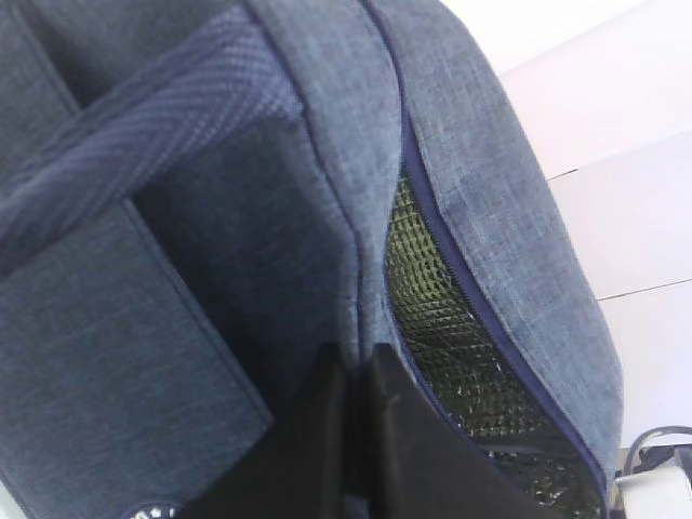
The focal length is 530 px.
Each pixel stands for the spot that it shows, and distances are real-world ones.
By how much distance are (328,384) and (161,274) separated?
4.0 centimetres

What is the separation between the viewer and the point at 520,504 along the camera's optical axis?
63 millimetres

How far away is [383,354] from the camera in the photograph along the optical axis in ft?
0.355

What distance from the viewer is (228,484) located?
0.222 feet

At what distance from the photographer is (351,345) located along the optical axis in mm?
106

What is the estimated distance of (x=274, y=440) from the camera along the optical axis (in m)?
0.079

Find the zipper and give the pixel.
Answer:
(453, 271)

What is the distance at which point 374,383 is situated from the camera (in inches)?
3.78

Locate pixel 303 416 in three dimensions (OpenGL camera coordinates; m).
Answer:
(-0.007, -0.028, -0.086)

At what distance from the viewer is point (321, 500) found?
0.210ft

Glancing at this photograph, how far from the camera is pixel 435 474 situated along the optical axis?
7.0 centimetres

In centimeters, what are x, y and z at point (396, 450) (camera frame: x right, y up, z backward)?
(0.7, -3.0, -7.6)
